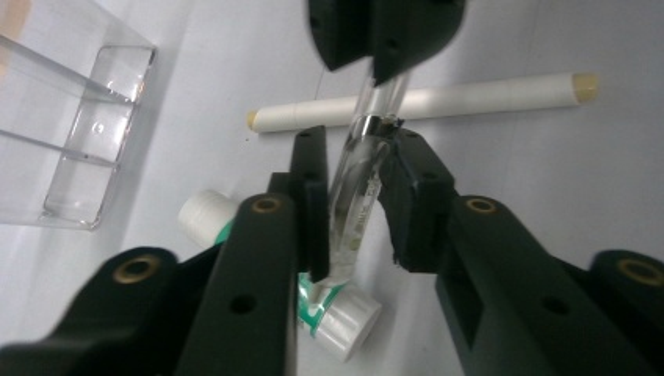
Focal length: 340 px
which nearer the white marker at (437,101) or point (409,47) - Point (409,47)
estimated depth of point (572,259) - 12 cm
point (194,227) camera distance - 15 cm
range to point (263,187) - 17 cm
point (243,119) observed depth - 19 cm
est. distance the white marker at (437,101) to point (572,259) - 8 cm
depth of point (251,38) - 20 cm
